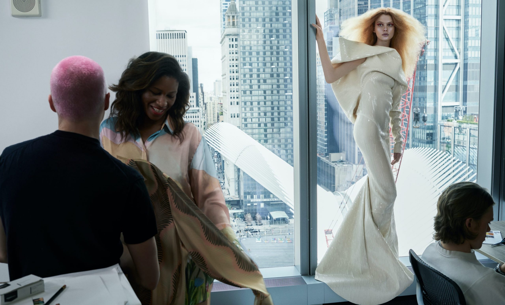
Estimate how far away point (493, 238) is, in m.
1.985
